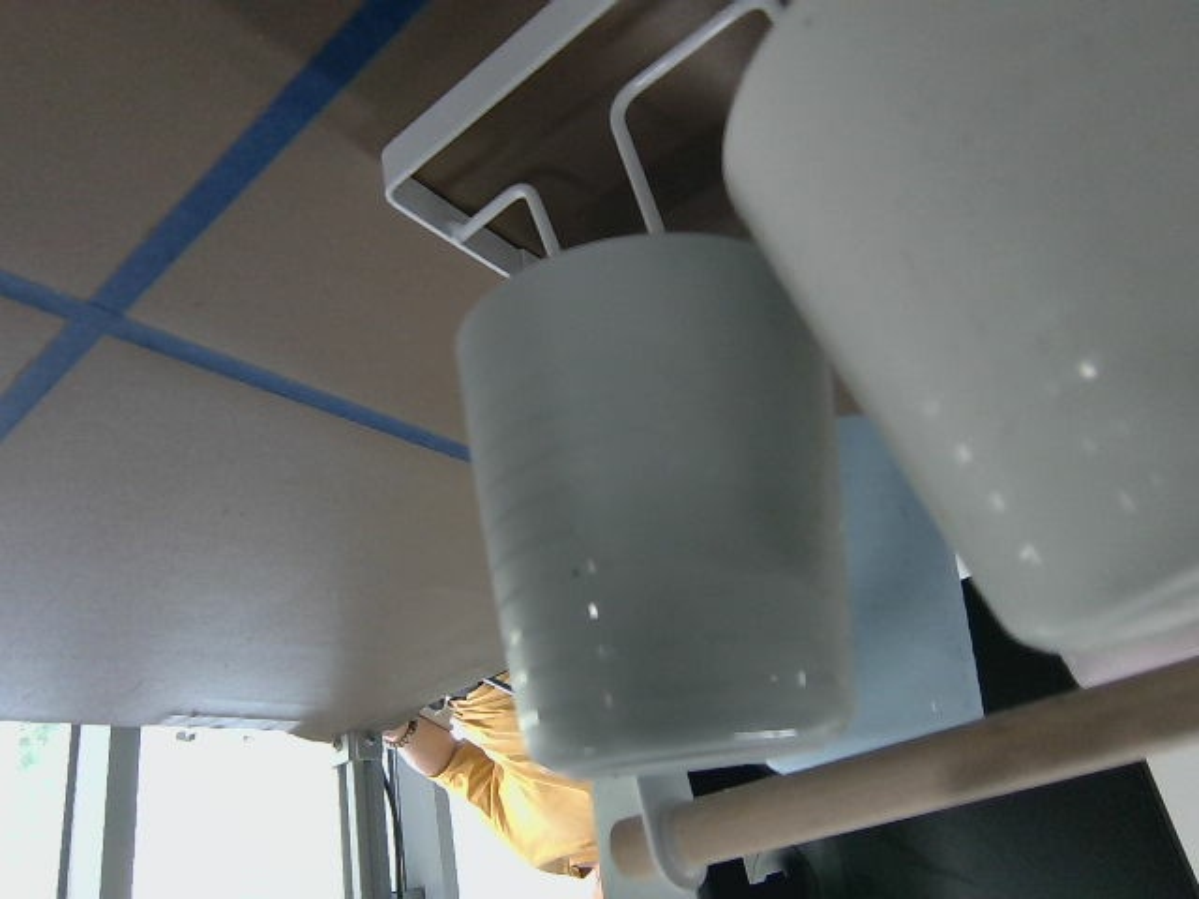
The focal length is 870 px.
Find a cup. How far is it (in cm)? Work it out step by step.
Position in the image: (647, 394)
Edge pixels: (624, 237), (700, 764)
Span in the image = sqrt((700 - 624)^2 + (764 - 237)^2) = 532 px
Real span: about 8.4 cm
Distance from the camera = focal length * real span / span in the image = 870 * 8.4 / 532 = 13.7 cm
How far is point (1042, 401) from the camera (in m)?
0.093
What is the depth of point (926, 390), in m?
0.106
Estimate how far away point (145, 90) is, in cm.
19.5
